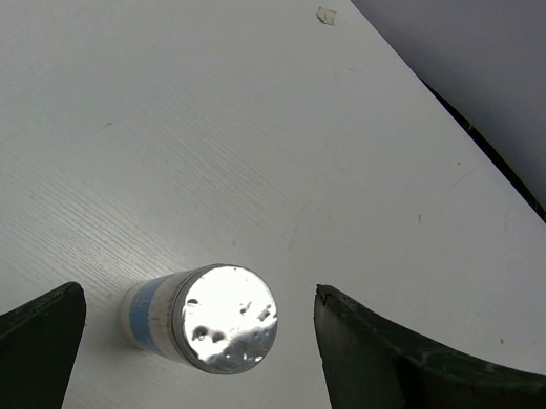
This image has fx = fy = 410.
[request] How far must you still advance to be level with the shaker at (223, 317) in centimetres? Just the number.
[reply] 2.5
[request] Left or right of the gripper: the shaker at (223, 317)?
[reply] right
